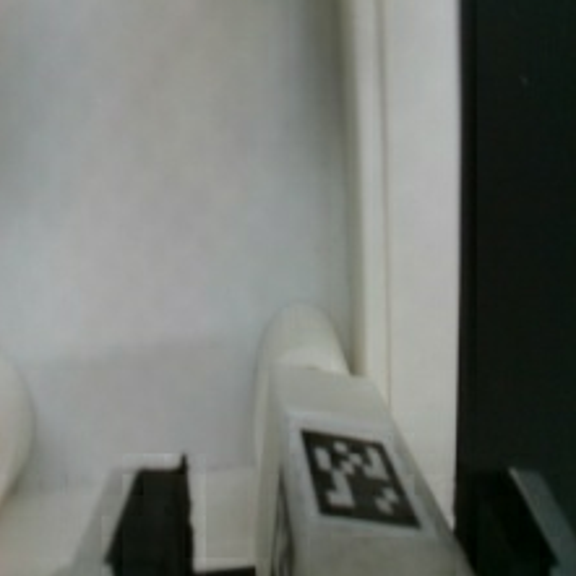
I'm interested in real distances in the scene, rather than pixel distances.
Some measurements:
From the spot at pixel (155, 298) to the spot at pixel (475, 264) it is 0.117 m.
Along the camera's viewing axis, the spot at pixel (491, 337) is 0.156 m out.
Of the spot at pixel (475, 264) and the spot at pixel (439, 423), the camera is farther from the spot at pixel (475, 264).
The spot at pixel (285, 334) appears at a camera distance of 0.139 m.
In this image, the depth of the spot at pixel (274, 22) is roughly 0.135 m.
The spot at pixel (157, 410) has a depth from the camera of 0.156 m.
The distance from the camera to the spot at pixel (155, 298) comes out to 0.149 m.
